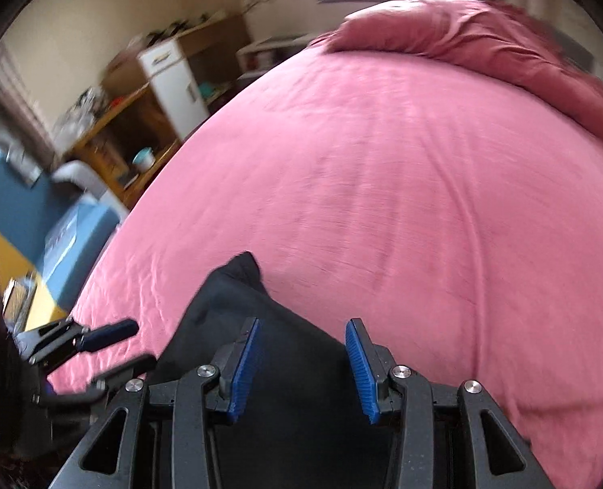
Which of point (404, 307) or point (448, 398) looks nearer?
point (448, 398)

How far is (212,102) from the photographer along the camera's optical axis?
1542 mm

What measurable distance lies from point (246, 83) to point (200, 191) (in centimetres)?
152.7

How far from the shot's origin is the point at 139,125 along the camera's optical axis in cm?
118.5

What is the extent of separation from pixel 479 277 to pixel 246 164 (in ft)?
1.144

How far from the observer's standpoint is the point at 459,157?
0.302 m

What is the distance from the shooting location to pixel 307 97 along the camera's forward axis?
1.575ft

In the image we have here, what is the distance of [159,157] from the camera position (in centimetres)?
120.2

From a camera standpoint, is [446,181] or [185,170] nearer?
[446,181]

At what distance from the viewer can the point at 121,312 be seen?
25.7 cm

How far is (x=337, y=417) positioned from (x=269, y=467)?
7.0 centimetres

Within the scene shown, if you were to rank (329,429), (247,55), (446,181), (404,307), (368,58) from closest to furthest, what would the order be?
(329,429)
(404,307)
(446,181)
(368,58)
(247,55)

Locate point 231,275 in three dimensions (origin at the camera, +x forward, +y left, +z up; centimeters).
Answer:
(22.9, 6.7, -2.9)

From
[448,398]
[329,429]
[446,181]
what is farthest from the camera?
[446,181]

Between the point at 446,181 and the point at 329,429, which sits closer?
the point at 329,429

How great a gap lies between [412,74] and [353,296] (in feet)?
2.132

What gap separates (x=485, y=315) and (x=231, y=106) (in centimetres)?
65.5

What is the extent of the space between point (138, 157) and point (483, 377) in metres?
1.525

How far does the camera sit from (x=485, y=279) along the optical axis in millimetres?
200

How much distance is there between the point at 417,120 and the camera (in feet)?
1.210

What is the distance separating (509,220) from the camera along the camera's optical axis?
23.1cm

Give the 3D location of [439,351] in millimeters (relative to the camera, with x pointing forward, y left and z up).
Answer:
(177, -121, -91)

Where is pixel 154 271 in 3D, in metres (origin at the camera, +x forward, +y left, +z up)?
(0.278, 0.189, -0.032)
